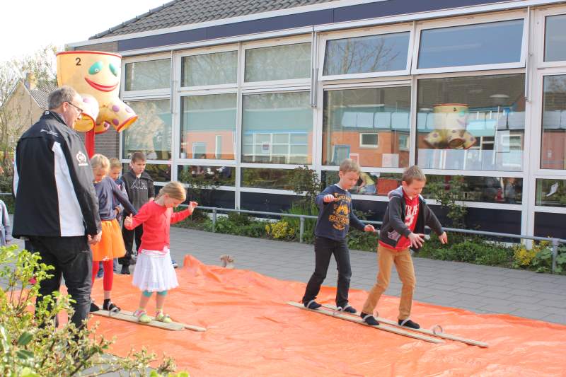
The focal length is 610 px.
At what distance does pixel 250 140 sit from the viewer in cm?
1380

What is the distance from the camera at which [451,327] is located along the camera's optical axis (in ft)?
19.8

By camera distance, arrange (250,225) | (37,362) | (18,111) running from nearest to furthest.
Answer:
(37,362) → (250,225) → (18,111)

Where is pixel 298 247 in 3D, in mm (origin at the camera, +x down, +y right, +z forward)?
(1071, 287, 10961)

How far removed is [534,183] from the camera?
9703 millimetres

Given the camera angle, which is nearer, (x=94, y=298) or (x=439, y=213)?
(x=94, y=298)

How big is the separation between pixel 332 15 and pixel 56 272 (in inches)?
352

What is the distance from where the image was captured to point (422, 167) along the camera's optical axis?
11008 millimetres

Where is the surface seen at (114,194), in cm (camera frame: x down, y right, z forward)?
(7, -193, 700)

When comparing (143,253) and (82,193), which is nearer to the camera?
(82,193)

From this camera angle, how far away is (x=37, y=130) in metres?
4.33

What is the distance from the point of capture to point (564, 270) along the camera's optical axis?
8.70 meters

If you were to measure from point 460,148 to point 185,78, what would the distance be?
7.29 meters

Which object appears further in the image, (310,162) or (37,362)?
(310,162)

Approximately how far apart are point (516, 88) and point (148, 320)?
723 centimetres

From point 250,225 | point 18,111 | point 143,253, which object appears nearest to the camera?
point 143,253

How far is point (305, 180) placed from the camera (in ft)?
39.3

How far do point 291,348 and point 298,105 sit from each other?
838 cm

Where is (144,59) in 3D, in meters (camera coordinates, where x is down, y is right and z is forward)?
(-3.36, -3.59, 15.77)

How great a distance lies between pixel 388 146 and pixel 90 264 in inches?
311

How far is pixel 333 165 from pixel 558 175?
4319mm

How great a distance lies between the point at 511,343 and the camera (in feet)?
18.0

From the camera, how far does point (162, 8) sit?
57.7 ft
